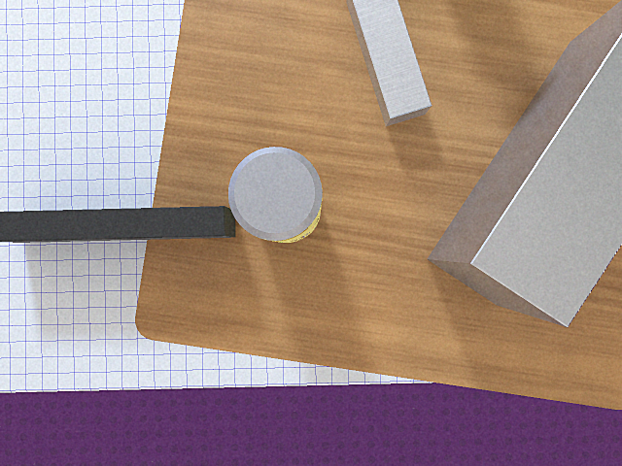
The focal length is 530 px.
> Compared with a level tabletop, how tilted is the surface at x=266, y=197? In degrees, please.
0
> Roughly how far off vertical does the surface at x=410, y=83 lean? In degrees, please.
90
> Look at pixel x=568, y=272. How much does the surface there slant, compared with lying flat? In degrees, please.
0
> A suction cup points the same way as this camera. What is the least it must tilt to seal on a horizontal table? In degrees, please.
2
